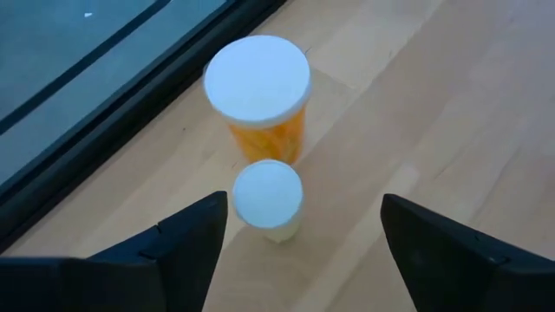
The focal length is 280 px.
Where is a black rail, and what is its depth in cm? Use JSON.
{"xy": [131, 95], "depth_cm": 18.2}
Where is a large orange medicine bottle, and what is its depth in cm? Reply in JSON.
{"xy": [260, 130], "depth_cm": 11.9}
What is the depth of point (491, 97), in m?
0.18
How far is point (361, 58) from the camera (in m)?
0.20
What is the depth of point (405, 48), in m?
0.20
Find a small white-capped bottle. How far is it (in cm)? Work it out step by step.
Pixel: (267, 201)
Edge pixels: (251, 226), (291, 167)
Apparent size = √((291 − 251)² + (226 − 167)²) = 71 px
True size ≈ 2.6 cm
Depth = focal length × true size ÷ apparent size = 280 × 2.6 ÷ 71 = 10.3 cm
